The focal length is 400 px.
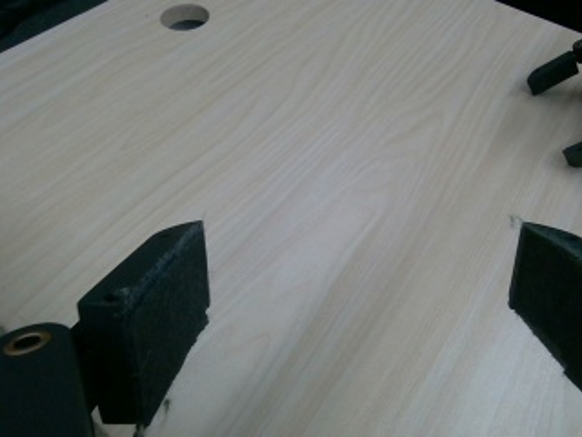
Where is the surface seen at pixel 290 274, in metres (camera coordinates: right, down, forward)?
(0.000, 0.036, 0.258)

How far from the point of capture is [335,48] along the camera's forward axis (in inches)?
15.36

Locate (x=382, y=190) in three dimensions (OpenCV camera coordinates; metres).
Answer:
(0.070, -0.021, 0.293)

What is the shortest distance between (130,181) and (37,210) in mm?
63

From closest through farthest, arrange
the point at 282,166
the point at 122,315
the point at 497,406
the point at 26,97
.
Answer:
the point at 122,315 < the point at 497,406 < the point at 282,166 < the point at 26,97

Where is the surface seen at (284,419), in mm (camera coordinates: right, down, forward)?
(-3, 108, 213)

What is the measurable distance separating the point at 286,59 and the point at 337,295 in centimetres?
24.3

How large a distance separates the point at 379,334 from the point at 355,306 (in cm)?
2.2

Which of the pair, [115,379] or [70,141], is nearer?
[115,379]

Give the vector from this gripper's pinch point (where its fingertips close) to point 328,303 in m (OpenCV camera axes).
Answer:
(0.004, 0.046, 0.135)

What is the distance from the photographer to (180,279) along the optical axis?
8.5 cm

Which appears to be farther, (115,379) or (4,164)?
(4,164)

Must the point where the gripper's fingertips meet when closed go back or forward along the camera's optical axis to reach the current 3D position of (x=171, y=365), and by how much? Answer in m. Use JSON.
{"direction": "back", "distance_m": 0.032}

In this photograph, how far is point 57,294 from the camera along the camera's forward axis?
0.839 feet

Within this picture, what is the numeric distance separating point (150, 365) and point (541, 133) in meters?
0.363

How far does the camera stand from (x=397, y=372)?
0.223 metres

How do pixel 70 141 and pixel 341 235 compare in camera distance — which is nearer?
pixel 341 235

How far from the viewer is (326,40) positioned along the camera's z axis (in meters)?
0.396

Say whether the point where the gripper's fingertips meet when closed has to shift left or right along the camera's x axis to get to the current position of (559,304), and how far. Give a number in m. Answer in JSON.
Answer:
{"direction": "right", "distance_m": 0.036}

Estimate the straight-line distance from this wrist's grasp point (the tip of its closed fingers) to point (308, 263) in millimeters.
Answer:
152

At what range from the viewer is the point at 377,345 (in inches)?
9.12

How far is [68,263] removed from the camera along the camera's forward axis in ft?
0.876

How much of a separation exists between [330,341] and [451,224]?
0.401ft

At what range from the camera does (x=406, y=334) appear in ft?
0.769

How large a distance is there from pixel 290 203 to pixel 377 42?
0.714ft

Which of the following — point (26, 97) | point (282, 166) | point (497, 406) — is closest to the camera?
point (497, 406)

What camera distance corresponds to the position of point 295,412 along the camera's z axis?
21.4 cm
